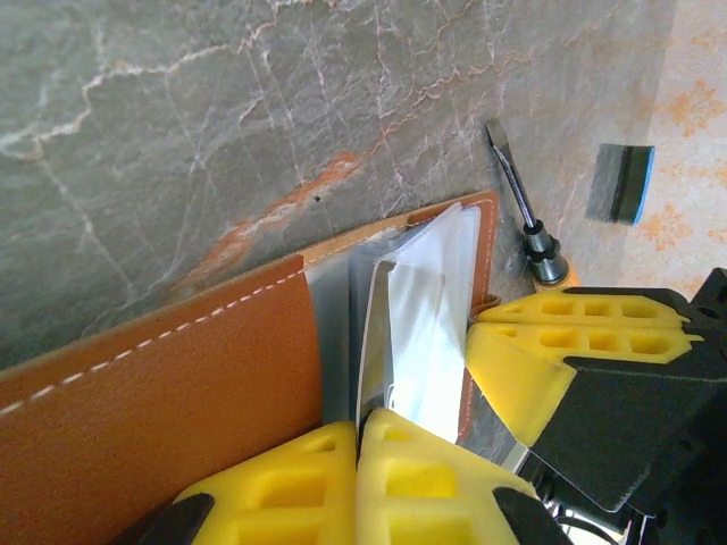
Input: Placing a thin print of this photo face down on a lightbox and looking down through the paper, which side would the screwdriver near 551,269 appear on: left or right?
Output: left
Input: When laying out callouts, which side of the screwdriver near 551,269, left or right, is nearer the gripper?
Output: left
